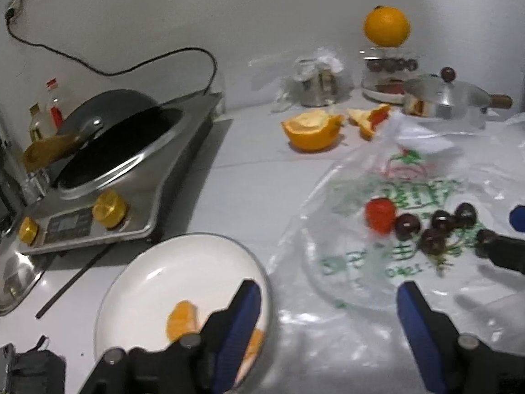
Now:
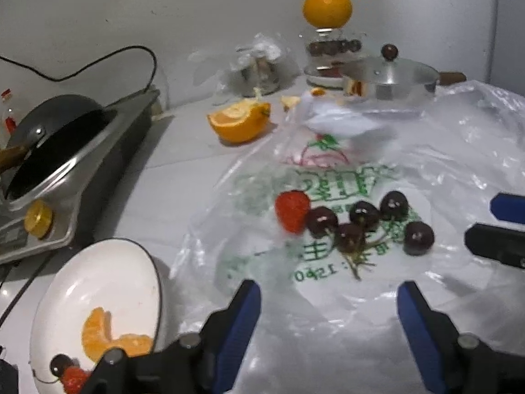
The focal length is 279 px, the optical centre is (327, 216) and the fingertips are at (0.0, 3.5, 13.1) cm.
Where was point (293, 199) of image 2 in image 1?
[383, 206]
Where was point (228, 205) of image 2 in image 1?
[323, 208]
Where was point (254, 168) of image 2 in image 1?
[347, 176]
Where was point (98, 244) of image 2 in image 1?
[181, 238]
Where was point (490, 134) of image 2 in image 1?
out of view
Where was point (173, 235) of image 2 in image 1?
[257, 233]
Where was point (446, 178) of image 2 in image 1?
[506, 194]
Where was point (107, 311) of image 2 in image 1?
[194, 304]
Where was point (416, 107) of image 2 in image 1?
[479, 130]
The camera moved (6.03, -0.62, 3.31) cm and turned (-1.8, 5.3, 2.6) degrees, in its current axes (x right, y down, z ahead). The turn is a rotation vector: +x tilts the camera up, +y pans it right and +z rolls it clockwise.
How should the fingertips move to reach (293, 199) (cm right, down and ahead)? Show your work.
Same point in image 1: (383, 206)
Lens distortion: small
Without the rotation = (383, 206) rotated by (1.8, -5.3, -2.6) degrees = (356, 195)
Disparity in x = 356 − 293 = 63 px
Pixels from centre = 356 − 327 = 29 px
Depth = (focal length × move right − pixels from centre × move ahead) / disparity = (279 × 6.03 − 29 × 3.31) / 63 = (1682.37 − 95.99) / 63 = 1586.38 / 63 = 25.2 cm
Right of the camera = (x − centre x) × depth / focal length = (293 − 327) × 25.2 / 279 = -3.1 cm
Down from the camera = (y − centre y) × depth / focal length = (199 − 216) × 25.2 / 279 = -1.5 cm
From the fingertips = (right, down, depth) − fingertips = (-3.1, -1.5, 25.2) − (0.0, 3.5, 13.1) = (-3.1, -5.0, 12.1) cm
Between the fingers? no
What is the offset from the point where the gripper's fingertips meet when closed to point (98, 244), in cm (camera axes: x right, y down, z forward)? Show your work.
Same point in image 1: (181, 238)
Lens distortion: too large to triangulate
Estimated depth ≈ 21.6 cm
Right of the camera ≈ -23.7 cm
Down from the camera ≈ 2.9 cm
From the fingertips = (right, down, depth) − fingertips = (-23.7, 2.9, 21.6) − (0.0, 3.5, 13.1) = (-23.7, -0.6, 8.5) cm
Between the fingers? no
